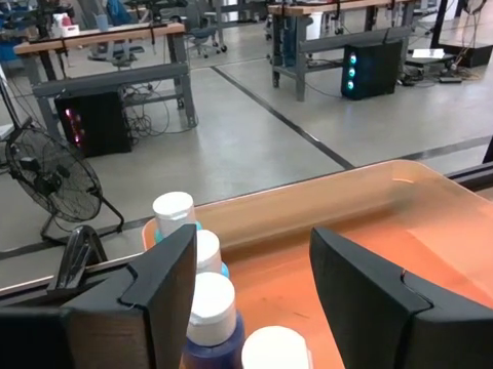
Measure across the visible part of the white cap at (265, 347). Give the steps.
Real size ≈ 2.4 cm
Edge pixels: (243, 347), (306, 347)
Apparent size = 306 − 243 = 63 px
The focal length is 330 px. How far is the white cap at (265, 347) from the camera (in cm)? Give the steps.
Depth = focal length × real size / apparent size = 330 × 2.4 / 63 = 12.6 cm
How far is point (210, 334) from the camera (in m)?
0.149
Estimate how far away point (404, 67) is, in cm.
349.2
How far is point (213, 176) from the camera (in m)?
2.203
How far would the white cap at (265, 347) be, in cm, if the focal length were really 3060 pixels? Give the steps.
Depth = focal length × real size / apparent size = 3060 × 2.4 / 63 = 116.6 cm
